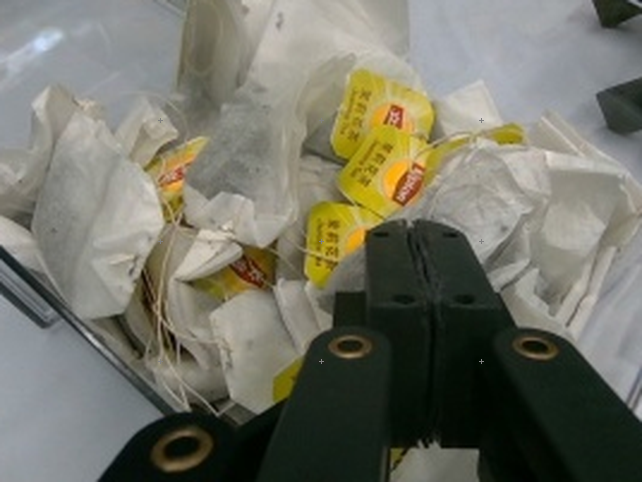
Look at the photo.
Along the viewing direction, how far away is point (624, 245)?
135 mm
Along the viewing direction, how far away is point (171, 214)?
138 mm
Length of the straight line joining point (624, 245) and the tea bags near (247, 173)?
102 mm
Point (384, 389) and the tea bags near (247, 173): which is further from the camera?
the tea bags near (247, 173)
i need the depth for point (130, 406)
169 mm
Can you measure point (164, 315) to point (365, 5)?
115 mm
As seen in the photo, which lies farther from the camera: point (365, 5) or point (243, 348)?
point (365, 5)
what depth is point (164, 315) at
127 mm
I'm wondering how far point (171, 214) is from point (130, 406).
70 mm
